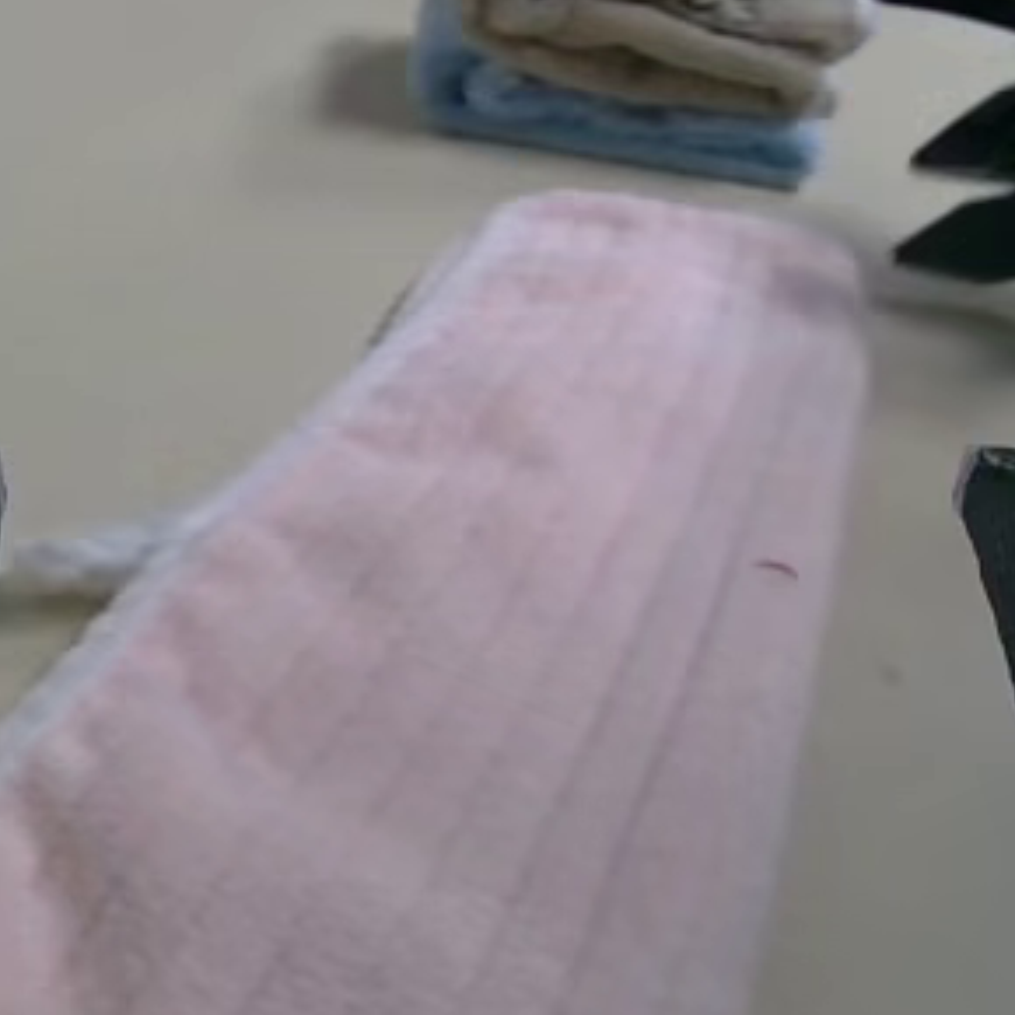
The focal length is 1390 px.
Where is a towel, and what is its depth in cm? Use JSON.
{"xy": [362, 876], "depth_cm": 20.6}
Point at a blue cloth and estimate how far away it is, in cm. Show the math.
Location: (477, 99)
Edges: (414, 48), (795, 187)
Size in pixels = √((795 - 414)² + (187 - 48)²) = 406 px
Actual size ≈ 15.0 cm
Depth = focal length · actual size / size in pixels = 1390 · 15.0 / 406 = 51.4 cm
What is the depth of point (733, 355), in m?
0.378
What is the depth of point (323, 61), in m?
0.583
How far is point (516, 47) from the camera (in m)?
0.499
